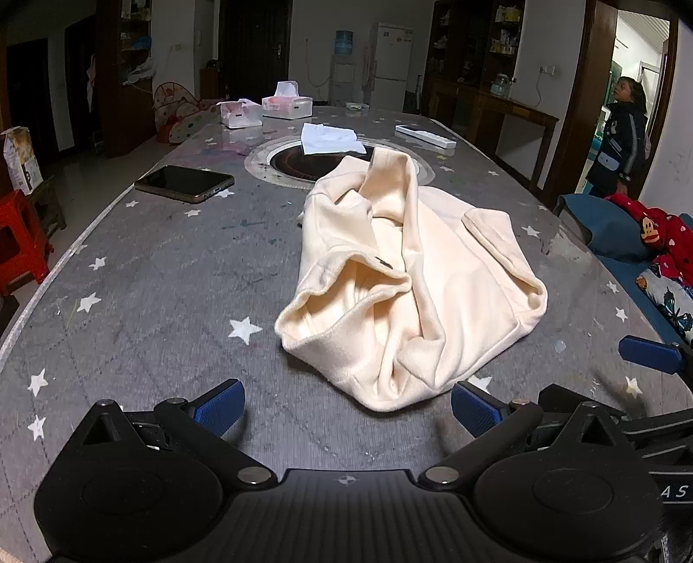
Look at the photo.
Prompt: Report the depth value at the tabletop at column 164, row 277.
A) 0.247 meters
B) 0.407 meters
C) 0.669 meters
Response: A) 0.247 meters

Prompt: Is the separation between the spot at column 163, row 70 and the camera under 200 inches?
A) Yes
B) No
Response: A) Yes

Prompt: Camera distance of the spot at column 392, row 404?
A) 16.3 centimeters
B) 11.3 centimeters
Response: A) 16.3 centimeters

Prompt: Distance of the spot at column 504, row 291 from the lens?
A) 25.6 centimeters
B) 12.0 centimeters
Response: A) 25.6 centimeters

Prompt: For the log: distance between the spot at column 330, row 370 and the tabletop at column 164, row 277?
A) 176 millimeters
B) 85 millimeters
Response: A) 176 millimeters

